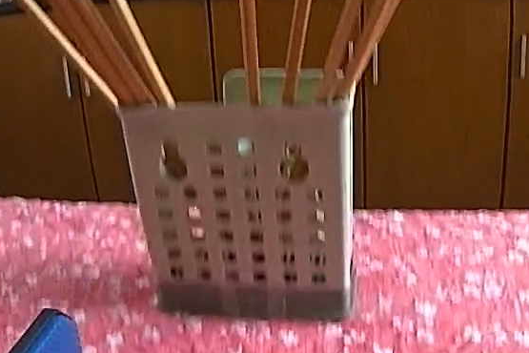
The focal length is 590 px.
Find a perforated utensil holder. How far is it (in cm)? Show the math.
Location: (244, 196)
Endpoints: (140, 212), (351, 211)
Apparent size = sqrt((351 - 140)**2 + (212 - 211)**2) = 211 px
Physical size ~ 12.8 cm
Distance from the camera = focal length * physical size / apparent size = 590 * 12.8 / 211 = 35.8 cm
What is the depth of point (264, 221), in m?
0.34
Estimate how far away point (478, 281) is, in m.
0.39
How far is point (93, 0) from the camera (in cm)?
142.2
